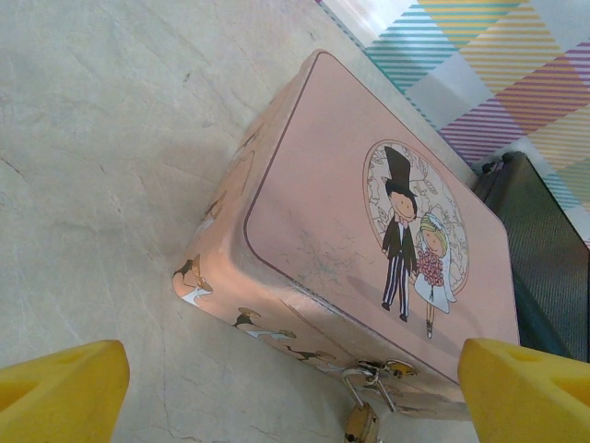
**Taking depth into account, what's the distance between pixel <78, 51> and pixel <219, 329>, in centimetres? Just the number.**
20.0

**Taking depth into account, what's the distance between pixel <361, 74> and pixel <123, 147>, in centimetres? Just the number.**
33.5

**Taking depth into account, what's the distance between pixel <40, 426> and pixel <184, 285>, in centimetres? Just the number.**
14.0

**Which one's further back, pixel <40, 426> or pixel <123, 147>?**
pixel <123, 147>

